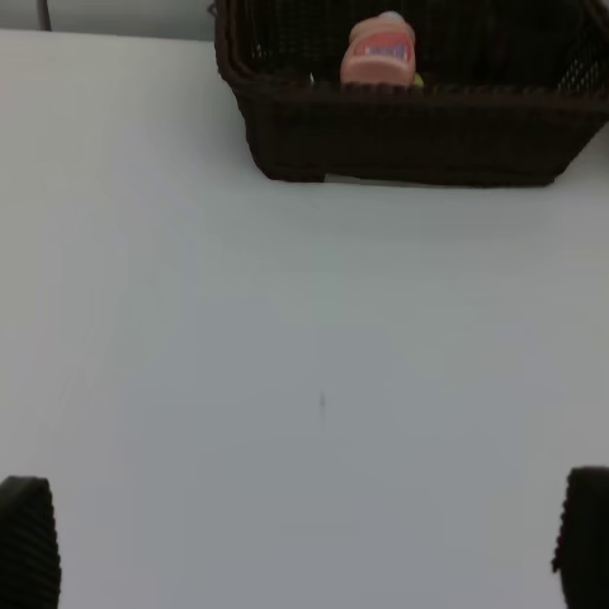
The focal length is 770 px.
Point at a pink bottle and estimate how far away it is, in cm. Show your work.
Pixel: (378, 56)
Edge pixels: (348, 46), (414, 48)
Apparent size = sqrt((414 - 348)^2 + (48 - 46)^2) = 66 px
Actual size ≈ 5.0 cm
Depth = focal length * actual size / apparent size = 770 * 5.0 / 66 = 58.3 cm
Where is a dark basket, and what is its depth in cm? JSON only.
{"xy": [486, 126], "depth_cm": 53.6}
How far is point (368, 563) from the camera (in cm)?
41.2
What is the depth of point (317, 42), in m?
0.676
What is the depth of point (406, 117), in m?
0.524
